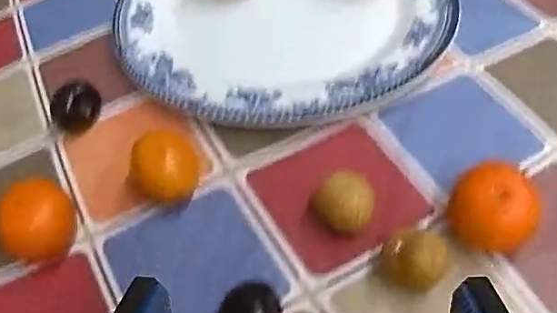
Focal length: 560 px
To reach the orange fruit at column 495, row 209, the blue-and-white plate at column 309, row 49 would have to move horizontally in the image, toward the right.
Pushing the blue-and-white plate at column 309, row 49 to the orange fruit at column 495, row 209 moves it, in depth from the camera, closer
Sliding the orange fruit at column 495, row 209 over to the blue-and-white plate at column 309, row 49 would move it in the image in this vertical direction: up.
